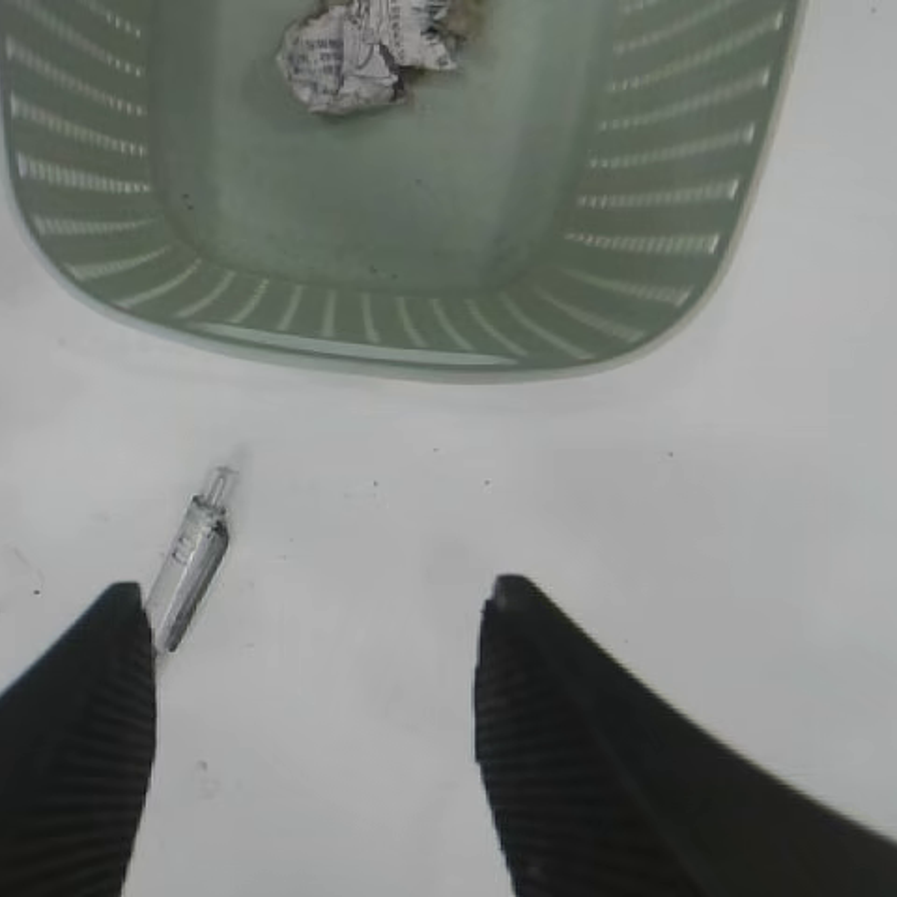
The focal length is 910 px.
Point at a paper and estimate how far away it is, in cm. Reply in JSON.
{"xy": [344, 56], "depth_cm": 24.4}
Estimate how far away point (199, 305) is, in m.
0.210
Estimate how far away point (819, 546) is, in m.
0.282
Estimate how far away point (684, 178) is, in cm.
20.4
